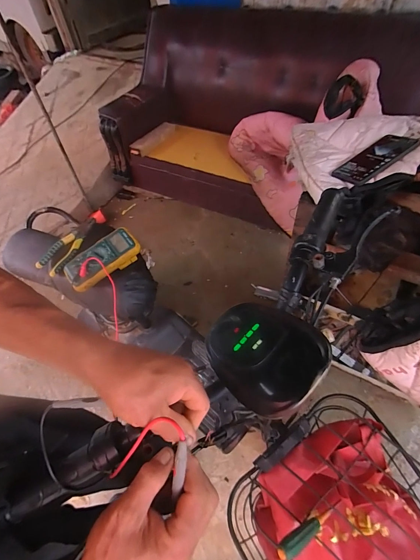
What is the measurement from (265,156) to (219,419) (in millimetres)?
1316

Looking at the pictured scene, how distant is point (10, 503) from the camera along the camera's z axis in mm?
299

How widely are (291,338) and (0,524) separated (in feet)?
1.19

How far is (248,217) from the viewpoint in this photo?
5.520ft

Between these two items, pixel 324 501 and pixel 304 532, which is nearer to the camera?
pixel 304 532

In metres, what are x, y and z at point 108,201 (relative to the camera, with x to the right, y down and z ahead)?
(-0.718, -0.551, 2.061)

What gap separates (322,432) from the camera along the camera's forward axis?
1.715ft

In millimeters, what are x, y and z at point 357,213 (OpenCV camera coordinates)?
(301, -135, 600)

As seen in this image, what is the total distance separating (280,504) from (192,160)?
1.69 meters

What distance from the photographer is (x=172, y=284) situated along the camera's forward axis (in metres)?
1.65

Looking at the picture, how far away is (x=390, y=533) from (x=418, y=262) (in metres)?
0.51

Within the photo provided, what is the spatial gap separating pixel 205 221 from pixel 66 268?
4.183 ft

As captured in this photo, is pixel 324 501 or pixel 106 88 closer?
pixel 324 501

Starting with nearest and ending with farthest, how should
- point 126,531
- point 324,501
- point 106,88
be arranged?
point 126,531 → point 324,501 → point 106,88

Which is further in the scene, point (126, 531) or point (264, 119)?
point (264, 119)

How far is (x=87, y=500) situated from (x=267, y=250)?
1537 mm

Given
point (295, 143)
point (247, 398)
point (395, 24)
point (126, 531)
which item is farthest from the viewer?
point (395, 24)

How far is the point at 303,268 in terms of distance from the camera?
1.324 ft

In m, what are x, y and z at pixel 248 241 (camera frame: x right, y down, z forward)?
(0.237, -0.236, 1.796)

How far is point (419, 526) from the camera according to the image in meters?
0.47

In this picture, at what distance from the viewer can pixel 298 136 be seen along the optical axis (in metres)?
0.69

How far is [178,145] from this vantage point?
1.83 meters

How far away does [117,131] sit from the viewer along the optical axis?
1.71m
